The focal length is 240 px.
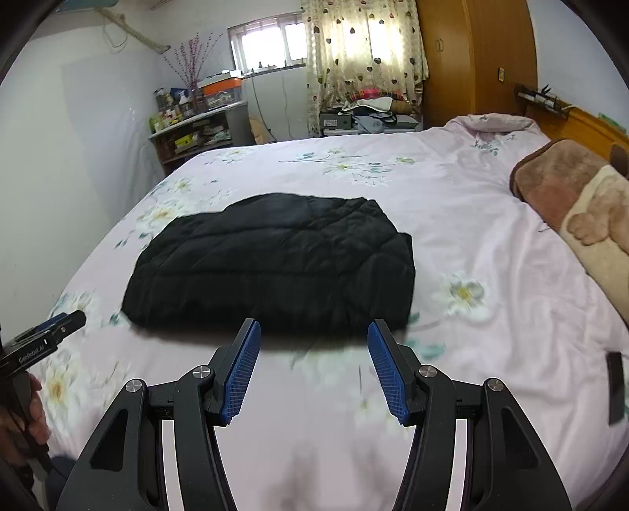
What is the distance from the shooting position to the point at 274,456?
0.218 m

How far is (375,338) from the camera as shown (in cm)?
10.8

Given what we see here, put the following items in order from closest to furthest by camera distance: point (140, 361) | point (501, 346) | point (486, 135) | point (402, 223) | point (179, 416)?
point (179, 416) → point (501, 346) → point (140, 361) → point (402, 223) → point (486, 135)

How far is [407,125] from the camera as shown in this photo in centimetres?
135.7

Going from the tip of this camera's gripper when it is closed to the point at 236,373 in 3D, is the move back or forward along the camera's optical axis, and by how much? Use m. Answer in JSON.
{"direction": "back", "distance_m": 0.048}

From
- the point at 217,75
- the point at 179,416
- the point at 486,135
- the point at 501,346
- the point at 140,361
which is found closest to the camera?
the point at 179,416

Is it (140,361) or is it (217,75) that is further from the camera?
(217,75)

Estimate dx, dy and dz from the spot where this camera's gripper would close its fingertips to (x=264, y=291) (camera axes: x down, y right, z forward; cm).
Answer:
(-0.2, -6.2, 17.8)

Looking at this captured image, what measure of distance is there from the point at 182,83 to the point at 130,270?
1908 mm

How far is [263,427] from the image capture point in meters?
0.248

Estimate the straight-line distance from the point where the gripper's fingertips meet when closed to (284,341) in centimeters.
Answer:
22.7

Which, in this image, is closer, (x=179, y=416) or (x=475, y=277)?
(x=179, y=416)

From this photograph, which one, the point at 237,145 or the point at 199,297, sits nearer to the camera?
the point at 199,297

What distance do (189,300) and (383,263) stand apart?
0.279m

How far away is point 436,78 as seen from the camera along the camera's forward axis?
1.139 m

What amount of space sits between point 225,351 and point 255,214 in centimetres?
32.7

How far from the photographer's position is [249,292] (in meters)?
0.308

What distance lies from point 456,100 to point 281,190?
1.276 metres

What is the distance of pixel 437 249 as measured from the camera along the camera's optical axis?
429mm

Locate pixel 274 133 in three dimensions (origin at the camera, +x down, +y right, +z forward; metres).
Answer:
(-1.113, -0.323, 1.847)

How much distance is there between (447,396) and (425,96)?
207.6cm

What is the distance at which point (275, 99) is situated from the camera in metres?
1.632

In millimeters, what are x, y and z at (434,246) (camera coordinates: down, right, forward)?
(-34, 241, 435)

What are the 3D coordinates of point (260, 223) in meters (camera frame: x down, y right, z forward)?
(-0.064, -0.080, 0.367)

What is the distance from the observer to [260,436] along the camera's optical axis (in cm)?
23.8

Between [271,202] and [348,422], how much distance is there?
36.1 centimetres

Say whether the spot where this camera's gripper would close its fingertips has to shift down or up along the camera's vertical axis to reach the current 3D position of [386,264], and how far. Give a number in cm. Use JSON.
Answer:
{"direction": "up", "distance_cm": 3.6}
